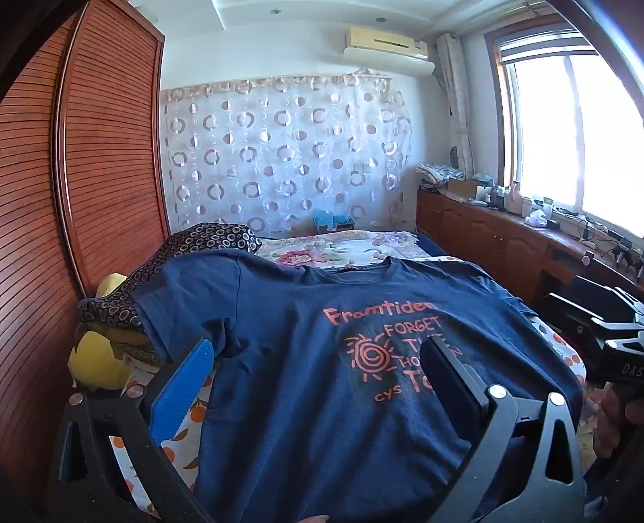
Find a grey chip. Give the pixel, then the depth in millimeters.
not in the image
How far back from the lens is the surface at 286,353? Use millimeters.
around 285 mm
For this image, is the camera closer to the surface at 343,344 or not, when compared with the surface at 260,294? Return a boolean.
true
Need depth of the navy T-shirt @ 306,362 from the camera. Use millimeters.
around 274 mm
